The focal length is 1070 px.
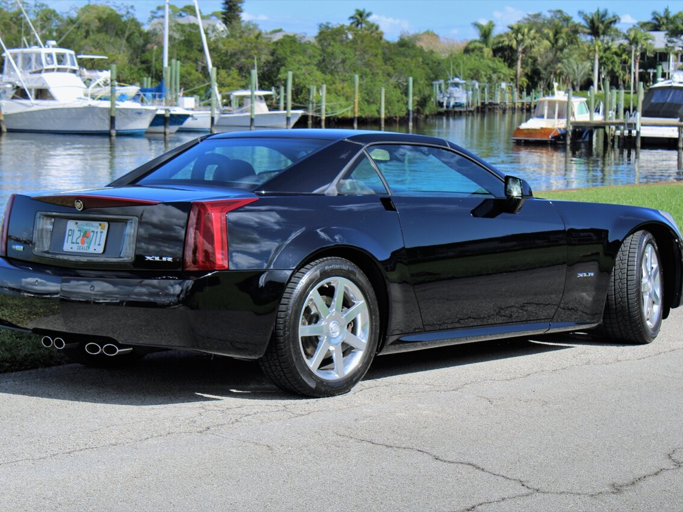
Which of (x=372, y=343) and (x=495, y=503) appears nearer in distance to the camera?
(x=495, y=503)

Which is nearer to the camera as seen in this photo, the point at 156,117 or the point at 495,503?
the point at 495,503

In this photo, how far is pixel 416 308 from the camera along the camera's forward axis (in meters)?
5.91

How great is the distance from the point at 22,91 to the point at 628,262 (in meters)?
65.3

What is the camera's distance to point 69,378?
5978 millimetres

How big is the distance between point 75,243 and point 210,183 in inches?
33.1

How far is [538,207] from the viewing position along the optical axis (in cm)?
664

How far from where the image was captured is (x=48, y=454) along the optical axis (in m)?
4.48

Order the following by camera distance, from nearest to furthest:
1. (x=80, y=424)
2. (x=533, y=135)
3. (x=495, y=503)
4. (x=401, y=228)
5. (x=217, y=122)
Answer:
(x=495, y=503) → (x=80, y=424) → (x=401, y=228) → (x=533, y=135) → (x=217, y=122)

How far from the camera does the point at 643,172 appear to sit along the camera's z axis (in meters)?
41.2

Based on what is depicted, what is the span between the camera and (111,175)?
3606cm

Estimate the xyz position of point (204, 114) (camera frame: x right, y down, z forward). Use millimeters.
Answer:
(-9403, -9712, 73524)

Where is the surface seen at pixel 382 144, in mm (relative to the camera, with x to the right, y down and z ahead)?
(239, -643, 6181)

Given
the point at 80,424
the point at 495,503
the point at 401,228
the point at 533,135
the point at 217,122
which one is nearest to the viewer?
the point at 495,503

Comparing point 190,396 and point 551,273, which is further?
point 551,273

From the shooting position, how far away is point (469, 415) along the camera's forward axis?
5.23 m

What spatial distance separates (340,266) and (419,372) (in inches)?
43.7

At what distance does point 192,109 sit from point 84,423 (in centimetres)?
7222

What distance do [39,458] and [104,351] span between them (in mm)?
897

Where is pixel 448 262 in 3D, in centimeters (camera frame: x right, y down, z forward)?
(60, 4, 603)

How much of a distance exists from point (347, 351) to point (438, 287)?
2.27ft

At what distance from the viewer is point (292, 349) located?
17.3 feet

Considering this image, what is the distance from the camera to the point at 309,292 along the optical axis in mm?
5335
